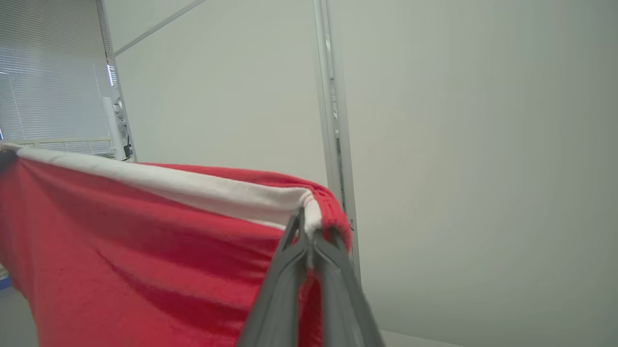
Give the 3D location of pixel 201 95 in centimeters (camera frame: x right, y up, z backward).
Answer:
(-37.7, 28.2, -85.0)

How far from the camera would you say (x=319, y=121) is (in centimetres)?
66.4

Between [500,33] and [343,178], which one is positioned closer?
[500,33]

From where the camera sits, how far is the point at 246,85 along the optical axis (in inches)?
29.45

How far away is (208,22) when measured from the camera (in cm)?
78.4

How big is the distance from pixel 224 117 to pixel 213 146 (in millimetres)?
115

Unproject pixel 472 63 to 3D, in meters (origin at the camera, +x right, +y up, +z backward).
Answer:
(0.355, 0.235, -0.491)

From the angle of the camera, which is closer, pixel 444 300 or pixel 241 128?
pixel 444 300

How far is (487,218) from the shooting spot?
1.700ft

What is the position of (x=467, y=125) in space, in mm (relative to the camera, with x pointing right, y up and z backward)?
(358, 108, -516)

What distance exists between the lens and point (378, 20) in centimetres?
56.3

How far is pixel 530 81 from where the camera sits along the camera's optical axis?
0.45m

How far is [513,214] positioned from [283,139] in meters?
0.60

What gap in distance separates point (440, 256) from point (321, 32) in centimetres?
64.3

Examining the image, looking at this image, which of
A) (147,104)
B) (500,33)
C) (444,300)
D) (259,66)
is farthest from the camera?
(147,104)

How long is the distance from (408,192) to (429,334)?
0.38 metres

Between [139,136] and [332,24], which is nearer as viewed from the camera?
[332,24]

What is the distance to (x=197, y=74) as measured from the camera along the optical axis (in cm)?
84.4

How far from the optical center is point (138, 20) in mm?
894

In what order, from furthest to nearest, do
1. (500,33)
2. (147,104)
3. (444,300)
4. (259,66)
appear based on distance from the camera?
(147,104) → (259,66) → (444,300) → (500,33)

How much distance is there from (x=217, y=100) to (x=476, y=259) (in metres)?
0.88

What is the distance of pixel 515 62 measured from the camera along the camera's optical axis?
1.497 feet

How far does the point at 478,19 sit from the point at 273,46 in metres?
0.50
